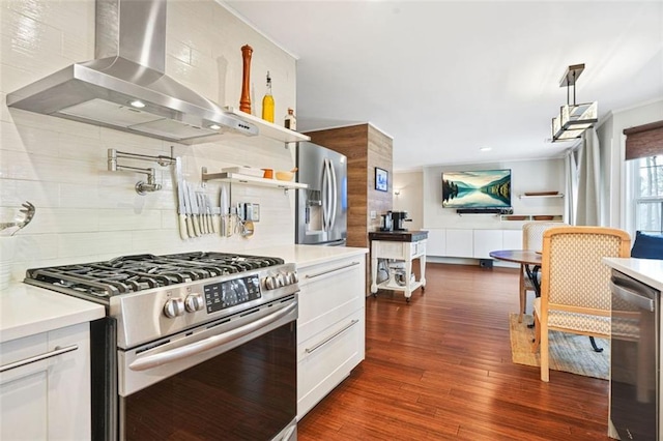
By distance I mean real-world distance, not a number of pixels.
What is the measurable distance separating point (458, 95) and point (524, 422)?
3016mm

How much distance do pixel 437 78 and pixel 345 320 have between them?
7.84 feet

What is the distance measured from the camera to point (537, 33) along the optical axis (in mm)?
2316

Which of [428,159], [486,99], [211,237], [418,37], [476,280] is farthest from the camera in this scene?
[428,159]

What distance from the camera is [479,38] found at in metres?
2.40

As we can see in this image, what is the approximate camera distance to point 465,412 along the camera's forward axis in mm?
1864

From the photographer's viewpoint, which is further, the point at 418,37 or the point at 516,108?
the point at 516,108

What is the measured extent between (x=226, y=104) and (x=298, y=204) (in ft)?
4.33

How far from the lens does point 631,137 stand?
3.83m

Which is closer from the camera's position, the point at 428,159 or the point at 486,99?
the point at 486,99

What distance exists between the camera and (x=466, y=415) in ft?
6.02

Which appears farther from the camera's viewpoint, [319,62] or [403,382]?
[319,62]

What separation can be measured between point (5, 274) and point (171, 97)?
2.61 feet

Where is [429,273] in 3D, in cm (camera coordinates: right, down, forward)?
(199, 108, 663)

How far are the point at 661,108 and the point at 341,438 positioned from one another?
4.64 metres

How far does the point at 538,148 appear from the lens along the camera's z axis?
242 inches

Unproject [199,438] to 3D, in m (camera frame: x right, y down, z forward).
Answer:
(-0.44, 0.73, 1.10)

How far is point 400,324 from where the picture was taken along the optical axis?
3.41 metres

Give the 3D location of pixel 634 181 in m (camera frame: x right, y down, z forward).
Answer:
(3.65, -0.47, 3.93)

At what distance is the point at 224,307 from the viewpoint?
45.6 inches

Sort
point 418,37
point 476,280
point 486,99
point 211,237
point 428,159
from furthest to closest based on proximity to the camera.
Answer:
point 428,159 → point 476,280 → point 486,99 → point 418,37 → point 211,237

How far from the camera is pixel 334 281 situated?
195 cm

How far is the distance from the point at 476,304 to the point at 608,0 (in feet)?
10.8
